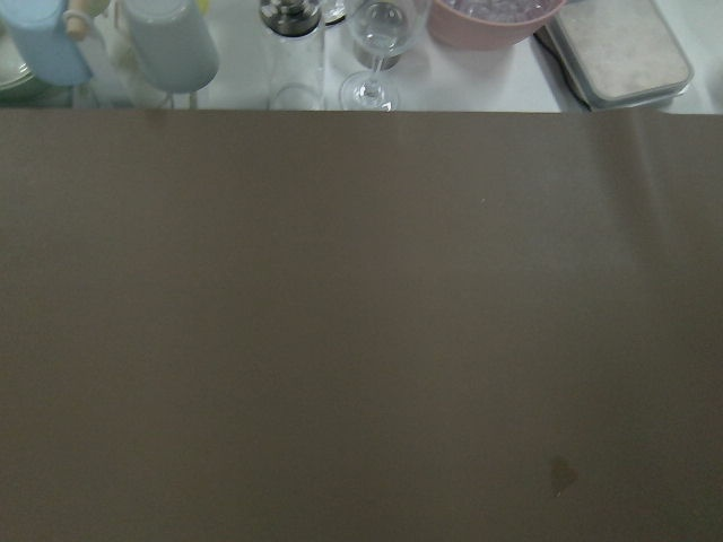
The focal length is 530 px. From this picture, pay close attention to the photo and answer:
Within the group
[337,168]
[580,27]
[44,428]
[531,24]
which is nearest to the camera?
[44,428]

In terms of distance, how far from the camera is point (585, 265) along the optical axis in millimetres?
472

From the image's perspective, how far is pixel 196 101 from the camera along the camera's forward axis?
500 millimetres

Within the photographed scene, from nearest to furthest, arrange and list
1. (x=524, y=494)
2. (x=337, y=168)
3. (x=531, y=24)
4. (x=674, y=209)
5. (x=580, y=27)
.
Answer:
(x=524, y=494) → (x=337, y=168) → (x=674, y=209) → (x=531, y=24) → (x=580, y=27)

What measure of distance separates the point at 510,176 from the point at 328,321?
216 mm

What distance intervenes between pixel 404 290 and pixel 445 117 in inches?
6.77

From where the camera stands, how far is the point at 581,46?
0.611 meters

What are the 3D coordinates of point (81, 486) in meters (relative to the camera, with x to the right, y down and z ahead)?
(-0.202, 0.153, 0.378)

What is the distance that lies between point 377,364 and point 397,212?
0.437ft

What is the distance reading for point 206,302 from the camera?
1.389ft

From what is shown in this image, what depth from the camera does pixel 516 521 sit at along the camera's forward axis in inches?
16.15

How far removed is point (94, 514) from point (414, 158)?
380mm

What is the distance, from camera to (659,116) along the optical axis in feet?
1.701

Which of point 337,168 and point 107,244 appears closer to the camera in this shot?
point 107,244

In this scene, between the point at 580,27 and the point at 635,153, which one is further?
the point at 580,27

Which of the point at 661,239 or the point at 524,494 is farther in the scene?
the point at 661,239

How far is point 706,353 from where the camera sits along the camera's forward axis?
0.465 meters

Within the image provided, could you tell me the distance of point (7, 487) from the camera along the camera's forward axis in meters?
0.372

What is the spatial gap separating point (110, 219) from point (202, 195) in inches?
3.00

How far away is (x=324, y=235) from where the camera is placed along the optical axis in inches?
17.69

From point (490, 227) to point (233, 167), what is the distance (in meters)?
0.233

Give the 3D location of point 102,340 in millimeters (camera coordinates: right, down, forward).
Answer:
(-201, 51, 406)

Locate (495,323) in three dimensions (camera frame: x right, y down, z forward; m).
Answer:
(0.114, 0.042, 0.449)
